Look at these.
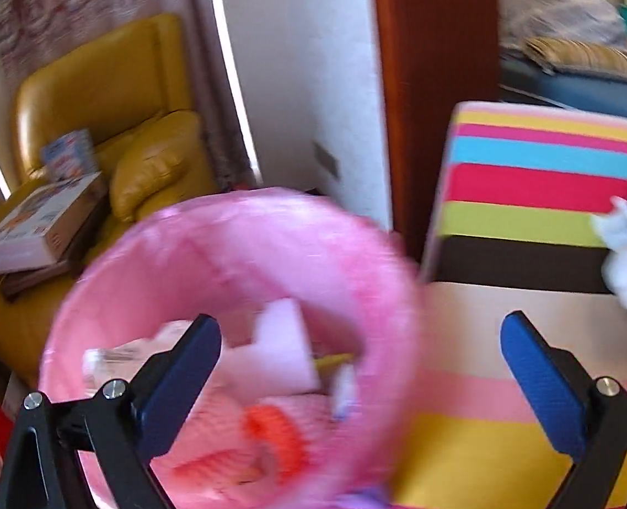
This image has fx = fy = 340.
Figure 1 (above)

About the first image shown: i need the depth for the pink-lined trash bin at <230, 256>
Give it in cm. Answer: 29.2
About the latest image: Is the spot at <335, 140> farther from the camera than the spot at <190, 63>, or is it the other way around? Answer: spot at <190, 63>
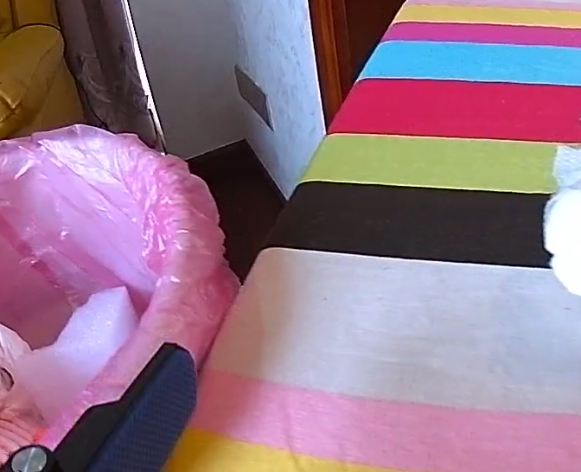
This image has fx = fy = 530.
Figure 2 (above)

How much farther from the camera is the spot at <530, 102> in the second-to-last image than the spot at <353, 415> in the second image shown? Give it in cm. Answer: 92.2
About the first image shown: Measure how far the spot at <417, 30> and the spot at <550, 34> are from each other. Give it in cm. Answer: 135.0
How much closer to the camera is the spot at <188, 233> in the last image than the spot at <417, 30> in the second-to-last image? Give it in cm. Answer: 28.1
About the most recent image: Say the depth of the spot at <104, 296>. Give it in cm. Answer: 31.9
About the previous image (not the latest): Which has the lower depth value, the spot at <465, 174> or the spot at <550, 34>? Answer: spot at <465, 174>
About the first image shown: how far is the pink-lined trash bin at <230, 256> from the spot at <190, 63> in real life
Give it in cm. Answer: 133.2
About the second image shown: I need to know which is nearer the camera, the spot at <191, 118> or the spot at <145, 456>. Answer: spot at <145, 456>
